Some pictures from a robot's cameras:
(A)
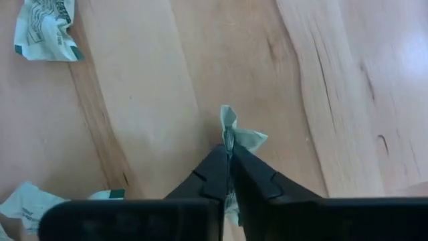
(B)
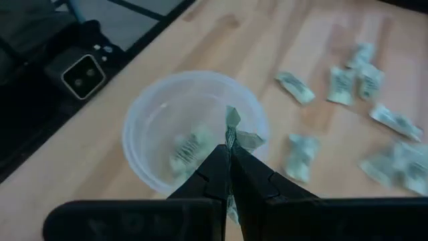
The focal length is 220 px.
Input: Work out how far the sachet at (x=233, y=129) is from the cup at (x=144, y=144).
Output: 0.100 m
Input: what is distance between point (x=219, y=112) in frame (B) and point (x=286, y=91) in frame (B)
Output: 0.122 m
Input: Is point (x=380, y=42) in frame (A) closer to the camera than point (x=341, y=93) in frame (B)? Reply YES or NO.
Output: YES
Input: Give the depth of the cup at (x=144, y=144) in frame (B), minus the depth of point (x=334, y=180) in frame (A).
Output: 0.065 m
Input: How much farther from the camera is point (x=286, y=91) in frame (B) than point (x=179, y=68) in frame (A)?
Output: 0.176 m
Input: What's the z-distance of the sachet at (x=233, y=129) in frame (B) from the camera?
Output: 0.109 m
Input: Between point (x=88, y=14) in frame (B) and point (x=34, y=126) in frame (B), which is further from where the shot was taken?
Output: point (x=88, y=14) in frame (B)
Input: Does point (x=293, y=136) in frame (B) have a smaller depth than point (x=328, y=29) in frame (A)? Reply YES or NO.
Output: NO
